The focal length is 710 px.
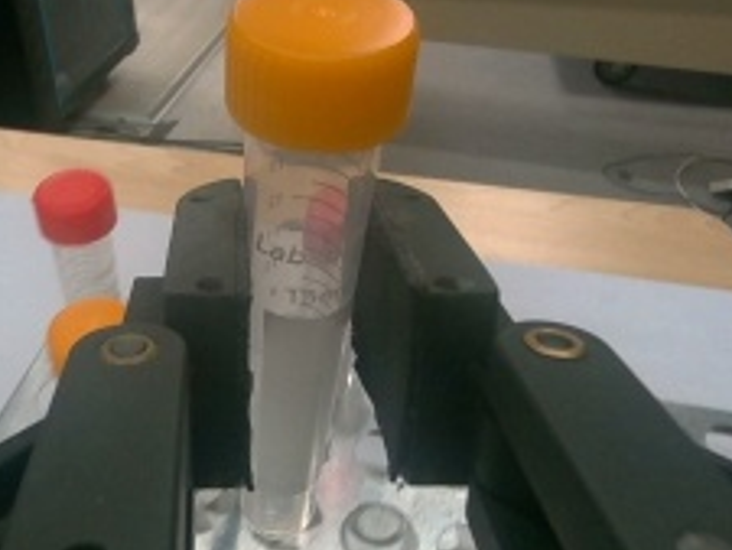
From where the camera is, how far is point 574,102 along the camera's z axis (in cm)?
207.2

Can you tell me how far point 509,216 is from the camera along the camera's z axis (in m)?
0.449

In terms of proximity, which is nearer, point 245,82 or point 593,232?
point 245,82

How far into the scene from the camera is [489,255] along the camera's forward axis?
0.418 metres

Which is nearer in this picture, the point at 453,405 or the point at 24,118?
the point at 453,405

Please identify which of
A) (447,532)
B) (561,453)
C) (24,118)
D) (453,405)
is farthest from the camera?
(24,118)

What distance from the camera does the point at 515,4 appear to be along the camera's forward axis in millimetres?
1430

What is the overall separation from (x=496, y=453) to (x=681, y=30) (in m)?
1.553

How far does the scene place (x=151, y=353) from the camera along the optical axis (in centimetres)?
6.9

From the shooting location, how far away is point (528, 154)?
1.830m

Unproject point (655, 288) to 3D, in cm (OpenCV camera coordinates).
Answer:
(14.0, 0.6, 37.6)

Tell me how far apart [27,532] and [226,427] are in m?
0.032

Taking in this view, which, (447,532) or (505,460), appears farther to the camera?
(447,532)

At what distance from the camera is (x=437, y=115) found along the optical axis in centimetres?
196.2

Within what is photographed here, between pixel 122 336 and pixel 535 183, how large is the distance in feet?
5.638

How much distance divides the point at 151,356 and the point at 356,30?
38 mm

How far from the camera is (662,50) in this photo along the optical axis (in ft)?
4.816

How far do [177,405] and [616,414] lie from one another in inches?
1.53

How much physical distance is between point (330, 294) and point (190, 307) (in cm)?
2.2

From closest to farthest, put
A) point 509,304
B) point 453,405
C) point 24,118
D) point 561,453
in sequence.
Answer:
point 561,453 < point 453,405 < point 509,304 < point 24,118

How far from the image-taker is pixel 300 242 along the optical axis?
0.085 meters

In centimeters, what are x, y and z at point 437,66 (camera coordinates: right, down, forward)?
(21.2, -63.7, 219.7)

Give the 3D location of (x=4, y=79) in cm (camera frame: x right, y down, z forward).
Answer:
(-77.6, -42.2, 141.1)
